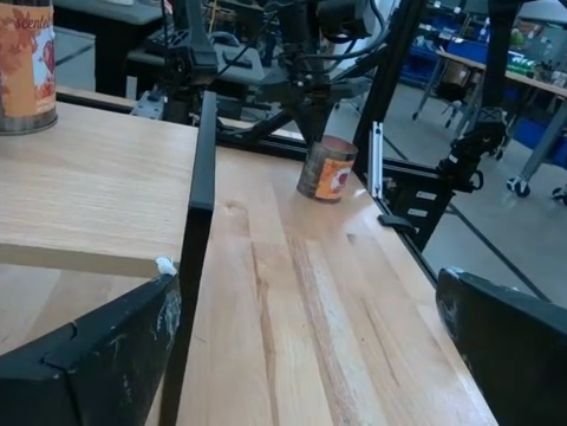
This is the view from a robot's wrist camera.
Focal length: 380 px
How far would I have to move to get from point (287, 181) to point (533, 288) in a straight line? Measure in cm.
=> That's roughly 220.5 cm.
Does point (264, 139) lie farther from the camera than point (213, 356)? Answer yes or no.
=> yes
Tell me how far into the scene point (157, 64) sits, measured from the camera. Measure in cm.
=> About 93.6 cm.
